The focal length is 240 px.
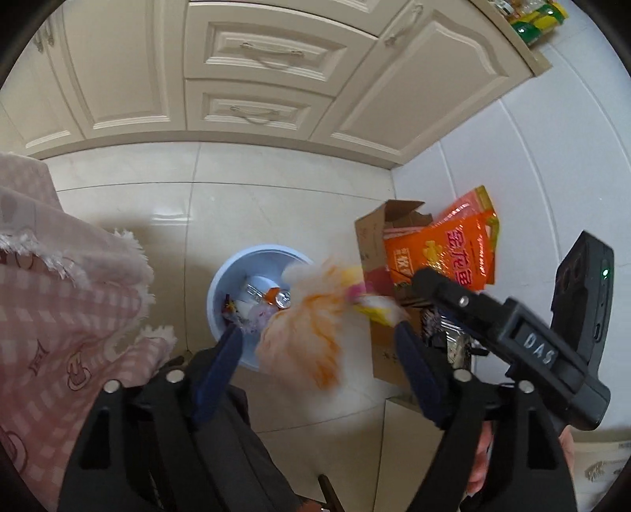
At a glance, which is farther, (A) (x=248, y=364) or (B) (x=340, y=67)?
(B) (x=340, y=67)

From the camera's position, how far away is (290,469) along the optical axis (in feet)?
2.019

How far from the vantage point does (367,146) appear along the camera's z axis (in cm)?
79.7

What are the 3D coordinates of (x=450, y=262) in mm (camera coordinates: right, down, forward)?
(376, -1, 612)

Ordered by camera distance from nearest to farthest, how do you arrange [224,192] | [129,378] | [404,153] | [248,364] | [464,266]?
1. [129,378]
2. [248,364]
3. [464,266]
4. [224,192]
5. [404,153]

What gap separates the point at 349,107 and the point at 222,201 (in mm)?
481

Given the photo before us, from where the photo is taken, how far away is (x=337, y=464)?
2.237ft

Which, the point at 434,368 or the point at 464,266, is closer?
the point at 434,368

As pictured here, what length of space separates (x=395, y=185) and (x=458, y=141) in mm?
365

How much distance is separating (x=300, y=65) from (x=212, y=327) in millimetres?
603

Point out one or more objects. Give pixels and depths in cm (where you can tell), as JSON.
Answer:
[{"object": "orange package", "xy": [445, 252], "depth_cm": 61.8}, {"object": "cardboard box", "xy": [375, 259], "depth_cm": 74.1}, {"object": "orange-and-white plastic bag", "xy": [308, 338]}, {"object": "light blue bin", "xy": [221, 291]}, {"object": "pink checked tablecloth", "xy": [59, 315]}]

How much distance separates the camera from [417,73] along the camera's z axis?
1.435 feet

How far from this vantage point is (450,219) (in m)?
0.617

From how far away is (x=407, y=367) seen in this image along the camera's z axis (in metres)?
0.093

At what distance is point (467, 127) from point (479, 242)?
389 mm

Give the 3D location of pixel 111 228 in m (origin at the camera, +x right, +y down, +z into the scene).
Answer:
(-0.641, -0.108, 0.549)

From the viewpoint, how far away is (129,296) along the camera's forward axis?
0.209m

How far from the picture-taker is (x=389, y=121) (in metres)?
0.653
